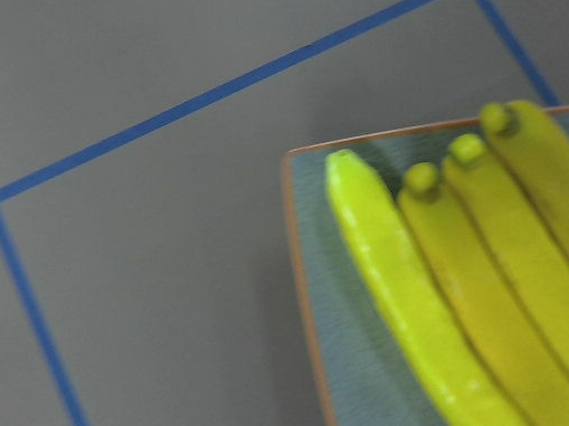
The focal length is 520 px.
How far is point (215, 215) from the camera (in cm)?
37.6
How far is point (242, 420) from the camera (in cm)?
35.1
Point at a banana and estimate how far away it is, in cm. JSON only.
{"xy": [487, 424], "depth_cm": 25.7}
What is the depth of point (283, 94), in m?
0.39
